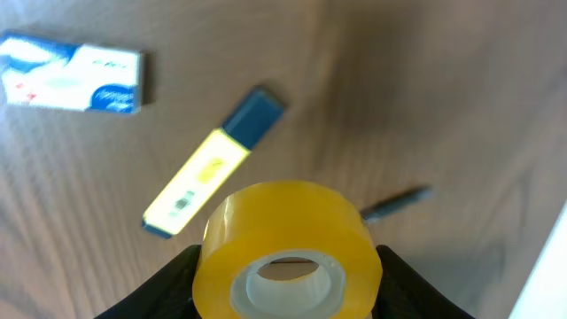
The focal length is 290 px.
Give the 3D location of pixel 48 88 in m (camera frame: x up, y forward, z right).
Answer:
(0.033, 0.132, -0.110)

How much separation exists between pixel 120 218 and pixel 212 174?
0.071 metres

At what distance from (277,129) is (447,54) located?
135 millimetres

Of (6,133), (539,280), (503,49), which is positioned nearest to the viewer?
(6,133)

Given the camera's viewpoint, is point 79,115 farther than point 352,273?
Yes

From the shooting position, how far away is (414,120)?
22.3 centimetres

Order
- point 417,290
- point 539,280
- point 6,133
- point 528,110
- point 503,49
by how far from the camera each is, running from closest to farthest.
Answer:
point 417,290, point 6,133, point 503,49, point 528,110, point 539,280

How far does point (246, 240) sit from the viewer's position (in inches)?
2.76

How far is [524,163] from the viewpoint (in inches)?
11.37

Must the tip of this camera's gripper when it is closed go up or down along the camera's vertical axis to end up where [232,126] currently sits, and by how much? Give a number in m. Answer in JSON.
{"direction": "up", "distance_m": 0.053}

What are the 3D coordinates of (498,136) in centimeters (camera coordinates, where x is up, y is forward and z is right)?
(2.1, 26.0, 19.4)

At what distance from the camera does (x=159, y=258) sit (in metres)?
0.209

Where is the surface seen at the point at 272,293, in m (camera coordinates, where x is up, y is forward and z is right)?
(-0.043, 0.092, -0.004)

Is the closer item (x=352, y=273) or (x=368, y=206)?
(x=352, y=273)

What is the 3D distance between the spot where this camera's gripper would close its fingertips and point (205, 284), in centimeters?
2.8

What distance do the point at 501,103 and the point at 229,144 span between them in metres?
0.233

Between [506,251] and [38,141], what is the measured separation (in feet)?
1.558

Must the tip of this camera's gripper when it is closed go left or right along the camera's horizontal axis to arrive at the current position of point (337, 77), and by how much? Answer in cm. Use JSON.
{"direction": "right", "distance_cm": 3.5}

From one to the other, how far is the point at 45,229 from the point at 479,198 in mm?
365

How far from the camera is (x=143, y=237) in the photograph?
19.8 cm

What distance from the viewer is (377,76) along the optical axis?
0.645ft

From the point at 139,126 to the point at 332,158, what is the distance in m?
0.131

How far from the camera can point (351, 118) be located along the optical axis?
205 mm

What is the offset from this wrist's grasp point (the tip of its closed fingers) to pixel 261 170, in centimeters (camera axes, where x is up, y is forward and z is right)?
(2.6, 10.7, -1.6)

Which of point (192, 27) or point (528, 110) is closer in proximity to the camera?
point (192, 27)

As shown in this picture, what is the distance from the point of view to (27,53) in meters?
0.125

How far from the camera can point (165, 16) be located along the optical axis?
0.479 ft
